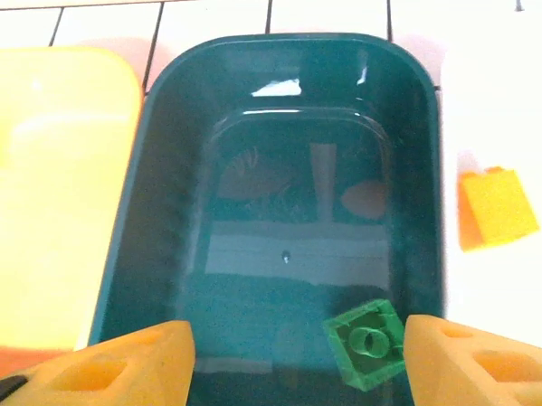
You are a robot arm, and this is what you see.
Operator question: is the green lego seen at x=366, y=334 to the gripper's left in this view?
no
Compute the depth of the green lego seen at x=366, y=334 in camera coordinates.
Roughly 7.2 in from the viewpoint.
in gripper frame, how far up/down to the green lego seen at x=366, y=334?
Move 2.7 in down.
